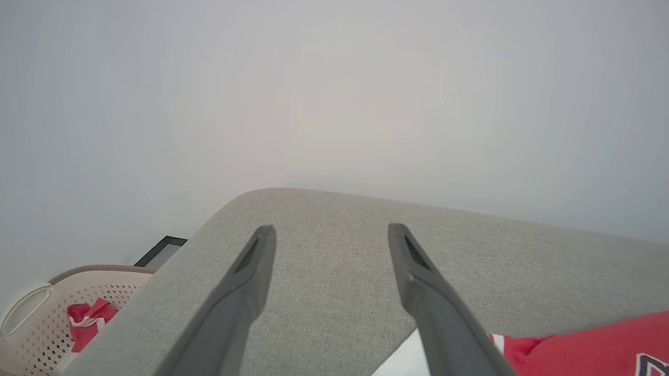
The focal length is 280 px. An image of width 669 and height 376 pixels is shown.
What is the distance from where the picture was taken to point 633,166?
477 millimetres

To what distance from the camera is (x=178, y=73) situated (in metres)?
0.524

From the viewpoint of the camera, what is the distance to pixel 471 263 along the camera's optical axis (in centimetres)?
30.6

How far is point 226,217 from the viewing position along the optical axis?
0.406 meters

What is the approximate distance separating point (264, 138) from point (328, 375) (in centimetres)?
45.7

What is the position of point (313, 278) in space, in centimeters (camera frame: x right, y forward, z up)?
(-2.2, 30.2, -9.8)

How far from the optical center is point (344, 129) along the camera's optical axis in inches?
21.15

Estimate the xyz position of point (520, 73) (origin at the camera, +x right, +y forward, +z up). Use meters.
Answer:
(0.295, 0.433, 0.183)

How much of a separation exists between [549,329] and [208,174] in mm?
651

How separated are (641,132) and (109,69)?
3.228ft

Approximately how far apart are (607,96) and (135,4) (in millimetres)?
801

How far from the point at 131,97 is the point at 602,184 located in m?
0.943

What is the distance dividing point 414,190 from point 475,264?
11.17 inches

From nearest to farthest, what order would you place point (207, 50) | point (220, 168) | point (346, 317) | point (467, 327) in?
point (467, 327) → point (346, 317) → point (207, 50) → point (220, 168)

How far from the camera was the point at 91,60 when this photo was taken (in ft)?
1.742

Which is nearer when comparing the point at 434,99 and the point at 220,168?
the point at 434,99

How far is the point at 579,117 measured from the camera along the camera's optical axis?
1.482 ft

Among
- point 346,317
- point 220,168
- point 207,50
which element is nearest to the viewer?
point 346,317

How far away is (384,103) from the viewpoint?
19.56 inches

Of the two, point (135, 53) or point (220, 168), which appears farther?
point (220, 168)

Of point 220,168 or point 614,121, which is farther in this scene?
point 220,168

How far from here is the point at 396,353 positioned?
231 millimetres

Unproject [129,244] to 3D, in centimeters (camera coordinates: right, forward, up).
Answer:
(-56.8, 76.9, -15.7)
